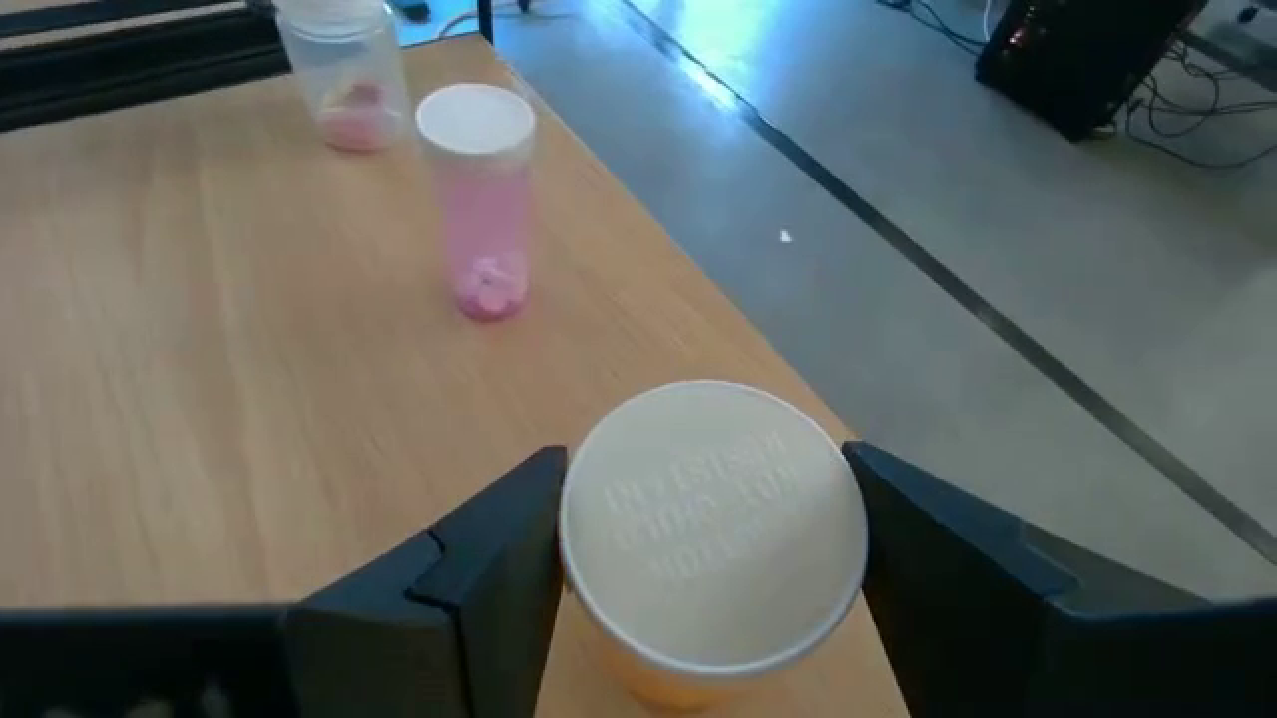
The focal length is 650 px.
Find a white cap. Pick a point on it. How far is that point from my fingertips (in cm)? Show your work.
Where the fingertips would meet: pixel (712, 472), depth ≈ 10.9 cm
White cap: pixel (715, 529), depth ≈ 9.1 cm
Ahead = object depth - fingertip depth = 9.1 - 10.9 = -1.8 cm
Right of the fingertips ≈ -0.1 cm
Down from the fingertips ≈ 0.5 cm
Distance = sqrt(ahead^2 + right^2 + down^2) = sqrt((-1.8)^2 + (-0.1)^2 + 0.5^2) = 1.9 cm
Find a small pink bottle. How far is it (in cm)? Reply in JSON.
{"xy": [475, 120], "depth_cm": 14.7}
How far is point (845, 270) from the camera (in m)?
1.616
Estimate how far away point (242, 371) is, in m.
0.170
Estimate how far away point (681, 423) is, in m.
0.100
